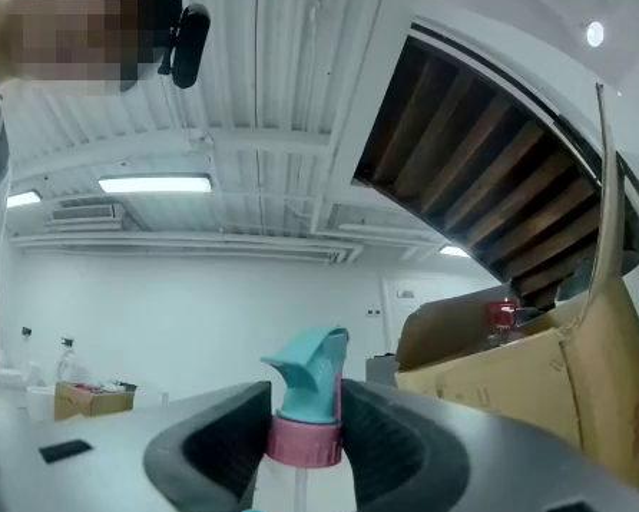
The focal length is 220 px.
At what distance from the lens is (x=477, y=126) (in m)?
1.214

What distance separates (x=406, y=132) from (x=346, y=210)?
108.3cm

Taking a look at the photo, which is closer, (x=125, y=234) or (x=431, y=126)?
(x=431, y=126)

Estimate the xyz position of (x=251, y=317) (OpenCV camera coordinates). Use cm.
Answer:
(-80.6, 72.4, 241.5)

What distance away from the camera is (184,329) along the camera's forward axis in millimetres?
2189

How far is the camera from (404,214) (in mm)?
2493

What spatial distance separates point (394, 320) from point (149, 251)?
343.9 centimetres

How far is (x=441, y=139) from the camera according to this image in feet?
4.592

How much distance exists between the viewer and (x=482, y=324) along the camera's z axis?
0.635 m

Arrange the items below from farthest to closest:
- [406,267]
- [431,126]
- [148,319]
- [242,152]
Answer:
1. [406,267]
2. [148,319]
3. [242,152]
4. [431,126]

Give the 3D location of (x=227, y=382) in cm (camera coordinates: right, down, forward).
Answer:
(-101.7, 138.3, 202.7)

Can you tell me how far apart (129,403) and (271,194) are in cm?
273.2

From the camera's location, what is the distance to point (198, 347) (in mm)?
2130

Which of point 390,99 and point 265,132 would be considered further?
point 265,132

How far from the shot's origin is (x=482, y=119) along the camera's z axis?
1.167 metres

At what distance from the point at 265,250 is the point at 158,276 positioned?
1.486 meters

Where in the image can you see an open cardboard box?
(522, 366)

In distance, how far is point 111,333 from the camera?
6.376 feet
